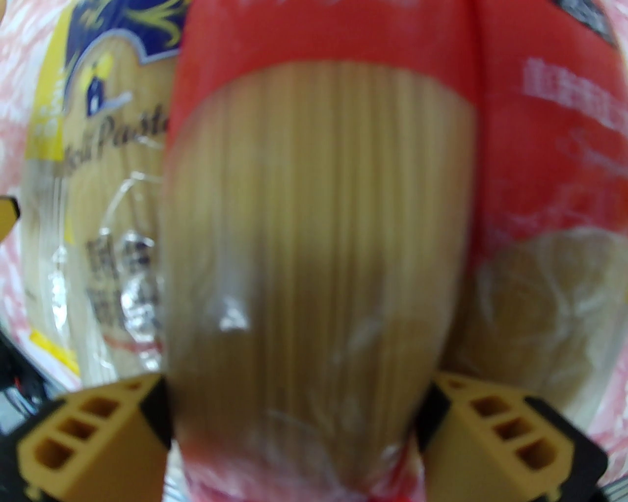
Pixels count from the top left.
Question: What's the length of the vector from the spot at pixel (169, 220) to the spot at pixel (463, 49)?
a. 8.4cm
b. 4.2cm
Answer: a

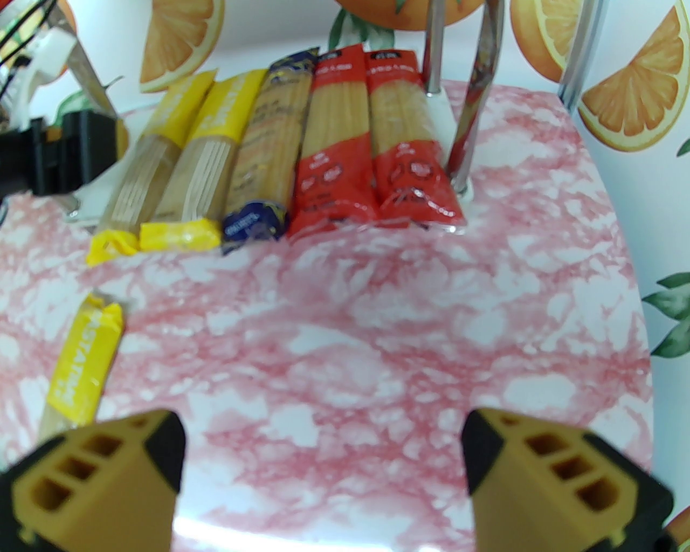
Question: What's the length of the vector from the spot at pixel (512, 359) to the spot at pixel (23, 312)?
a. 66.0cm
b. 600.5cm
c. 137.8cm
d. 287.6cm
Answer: a

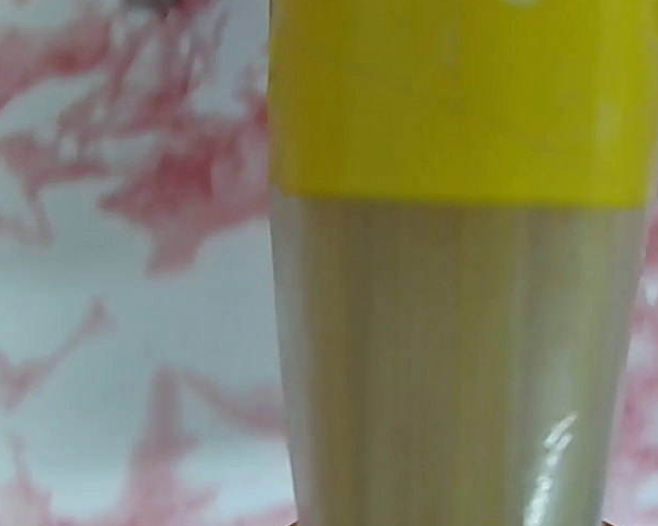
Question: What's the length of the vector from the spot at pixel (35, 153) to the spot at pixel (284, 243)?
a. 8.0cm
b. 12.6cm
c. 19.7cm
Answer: c

